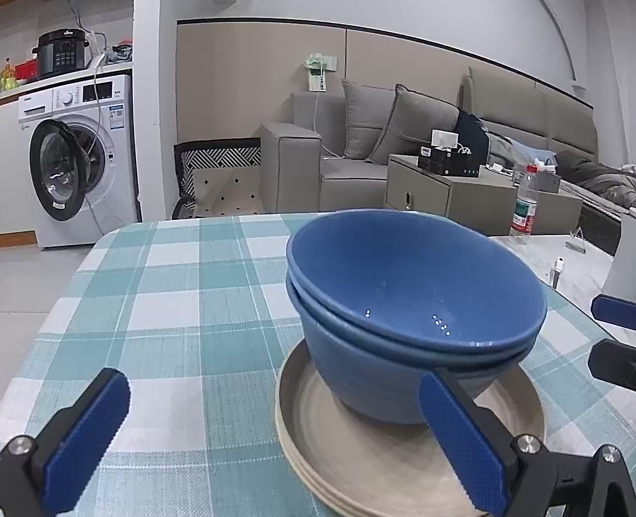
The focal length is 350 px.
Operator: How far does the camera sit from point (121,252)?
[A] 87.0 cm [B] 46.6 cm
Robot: B
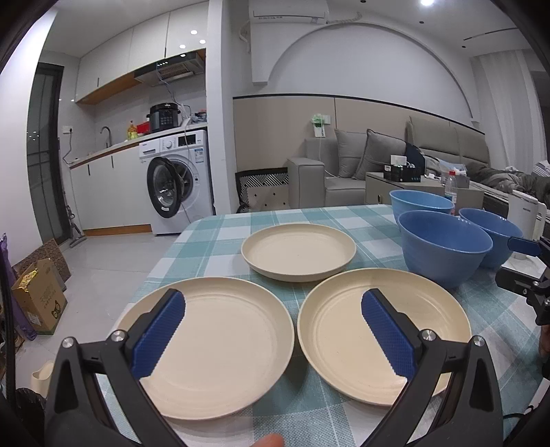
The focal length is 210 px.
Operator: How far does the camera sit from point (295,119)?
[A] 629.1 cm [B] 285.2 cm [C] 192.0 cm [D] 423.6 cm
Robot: C
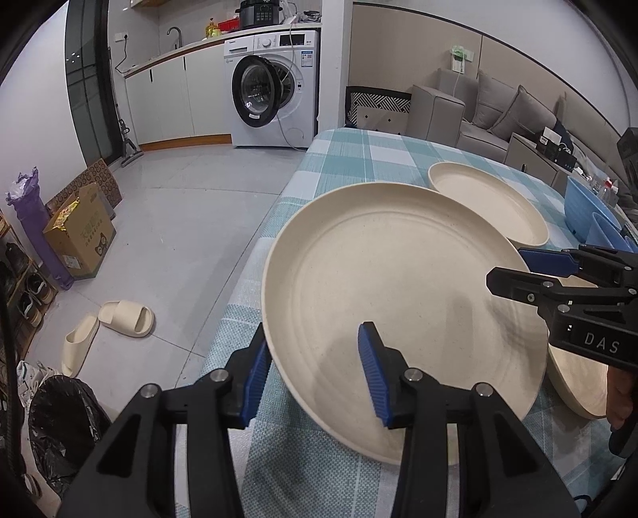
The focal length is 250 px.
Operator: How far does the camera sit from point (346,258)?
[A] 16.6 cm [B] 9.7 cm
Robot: A
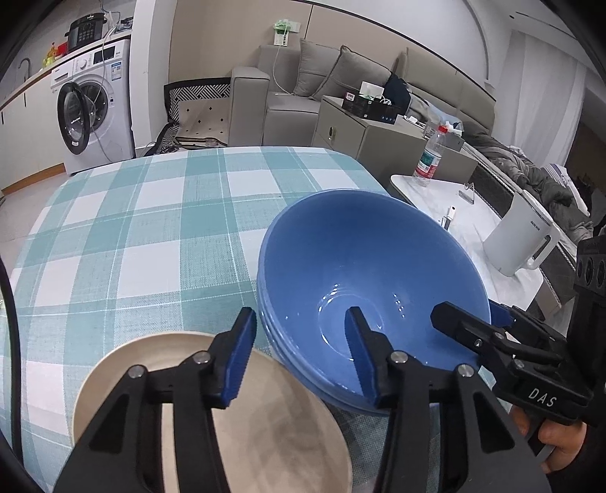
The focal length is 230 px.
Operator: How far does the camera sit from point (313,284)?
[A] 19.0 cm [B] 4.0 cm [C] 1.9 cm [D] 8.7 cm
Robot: A
